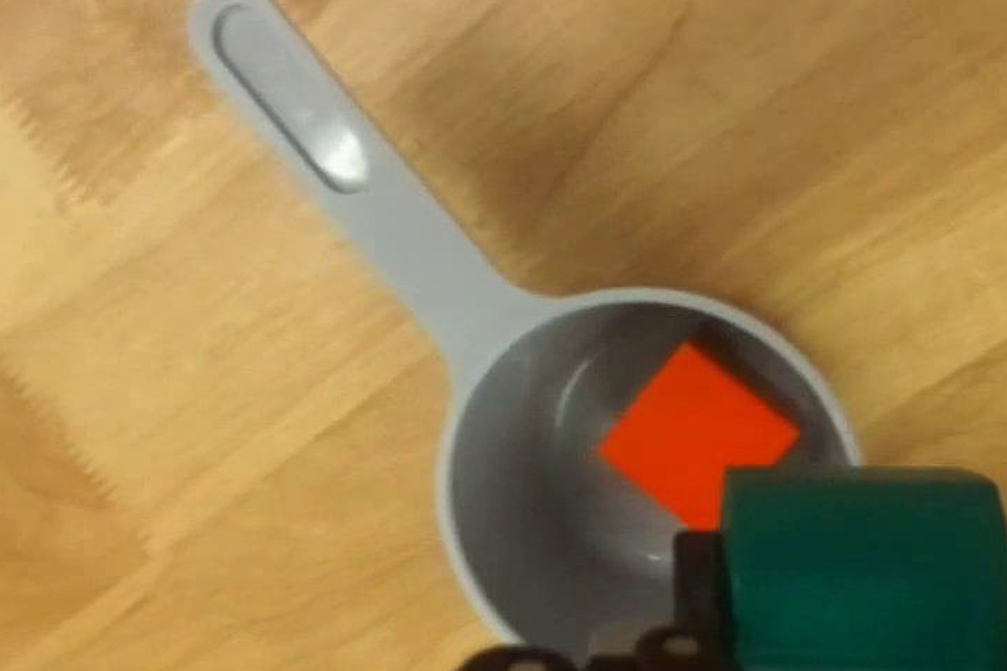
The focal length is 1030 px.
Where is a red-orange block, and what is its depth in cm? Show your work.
Position in the image: (695, 428)
Endpoints: (653, 496), (743, 384)
Apparent span = sqrt((743 - 653)**2 + (496 - 384)**2) = 144 px
Actual span ~ 3.2 cm
Depth = focal length * actual span / apparent span = 1030 * 3.2 / 144 = 22.9 cm
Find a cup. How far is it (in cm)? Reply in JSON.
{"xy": [560, 536], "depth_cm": 25.5}
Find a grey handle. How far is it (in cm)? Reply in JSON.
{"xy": [280, 85], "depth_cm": 19.3}
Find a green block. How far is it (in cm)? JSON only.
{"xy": [870, 557], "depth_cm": 14.0}
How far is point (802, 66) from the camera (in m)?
0.230
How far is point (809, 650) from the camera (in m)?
0.140
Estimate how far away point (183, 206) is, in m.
0.260
